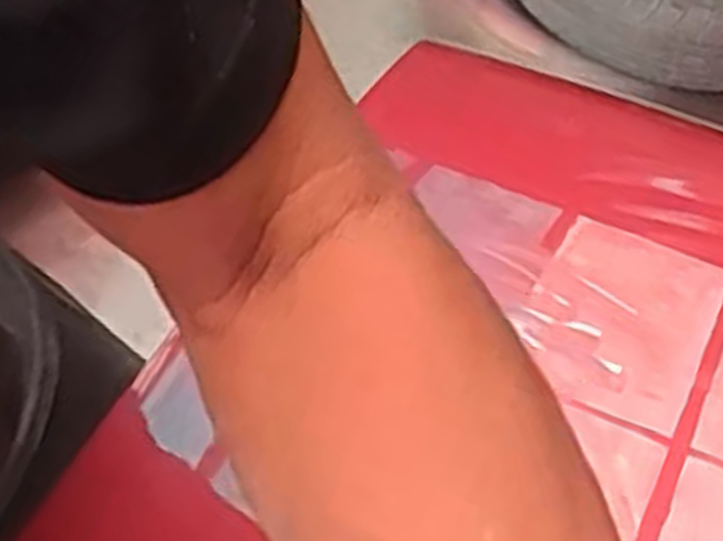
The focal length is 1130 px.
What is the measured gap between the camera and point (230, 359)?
0.942 feet

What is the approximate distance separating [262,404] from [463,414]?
50mm

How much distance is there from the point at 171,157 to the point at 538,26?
3.870 ft

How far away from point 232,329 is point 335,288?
0.102 feet

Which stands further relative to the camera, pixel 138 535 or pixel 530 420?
pixel 138 535

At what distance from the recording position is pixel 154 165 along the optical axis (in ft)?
0.786

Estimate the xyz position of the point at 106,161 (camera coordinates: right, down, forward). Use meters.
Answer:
(-0.052, -0.023, 0.239)

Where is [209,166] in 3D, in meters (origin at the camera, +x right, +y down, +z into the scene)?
(-0.032, -0.023, 0.246)

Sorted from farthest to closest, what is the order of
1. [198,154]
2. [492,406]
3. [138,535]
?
[138,535] > [492,406] > [198,154]

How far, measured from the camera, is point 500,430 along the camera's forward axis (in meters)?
0.267

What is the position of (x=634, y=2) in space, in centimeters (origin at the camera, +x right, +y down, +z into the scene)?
(29.6, -29.1, 118.2)

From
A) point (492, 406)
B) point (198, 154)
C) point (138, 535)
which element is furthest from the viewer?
point (138, 535)

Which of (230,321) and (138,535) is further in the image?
(138,535)

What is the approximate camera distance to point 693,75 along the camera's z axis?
4.104ft

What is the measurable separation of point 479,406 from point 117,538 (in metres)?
0.522

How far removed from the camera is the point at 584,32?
1.257 metres

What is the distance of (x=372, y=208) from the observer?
0.277 m

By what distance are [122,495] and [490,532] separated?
0.522 m

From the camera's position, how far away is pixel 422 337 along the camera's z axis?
0.879 ft

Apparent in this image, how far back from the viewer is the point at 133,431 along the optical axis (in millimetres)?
767

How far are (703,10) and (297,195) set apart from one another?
1.001 meters

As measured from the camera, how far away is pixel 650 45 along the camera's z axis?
48.16 inches
